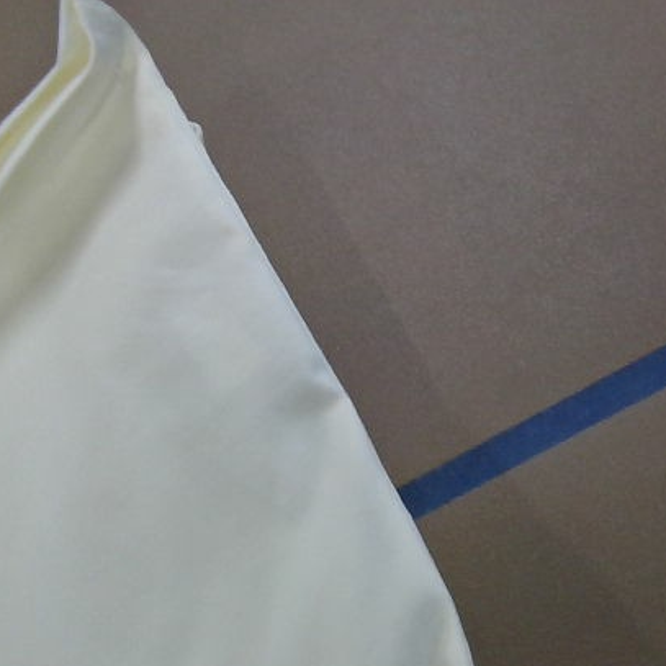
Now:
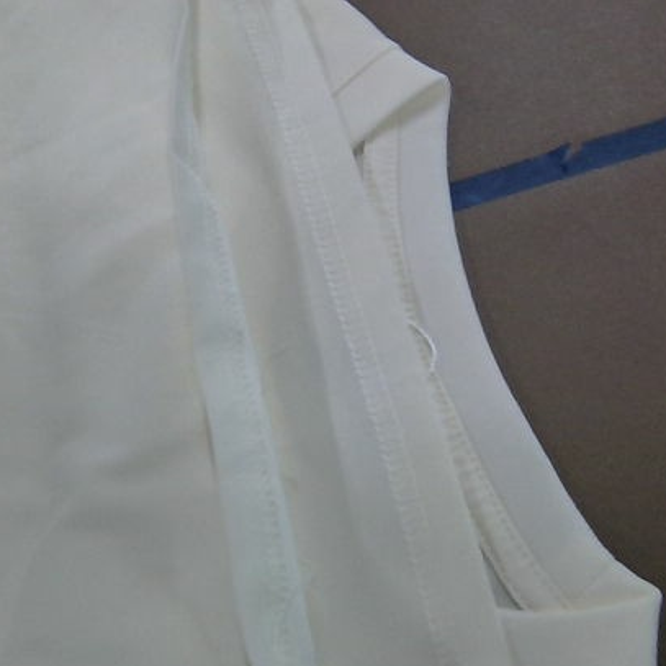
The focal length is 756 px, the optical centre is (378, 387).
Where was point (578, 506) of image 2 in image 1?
out of view
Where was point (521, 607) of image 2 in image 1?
out of view
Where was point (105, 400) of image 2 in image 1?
out of view
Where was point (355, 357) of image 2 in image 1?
out of view
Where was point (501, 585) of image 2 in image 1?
out of view
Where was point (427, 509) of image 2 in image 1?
out of view
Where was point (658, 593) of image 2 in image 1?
out of view
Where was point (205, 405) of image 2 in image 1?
out of view
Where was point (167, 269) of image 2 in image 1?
out of view
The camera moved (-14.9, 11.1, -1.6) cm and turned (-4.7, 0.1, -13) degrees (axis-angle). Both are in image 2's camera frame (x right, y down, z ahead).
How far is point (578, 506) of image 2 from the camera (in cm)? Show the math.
Match in image 1: out of view, so can't triangulate
Depth ~ 21.2 cm
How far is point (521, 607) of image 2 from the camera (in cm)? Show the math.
Match in image 1: out of view, so can't triangulate
Depth ~ 20.6 cm
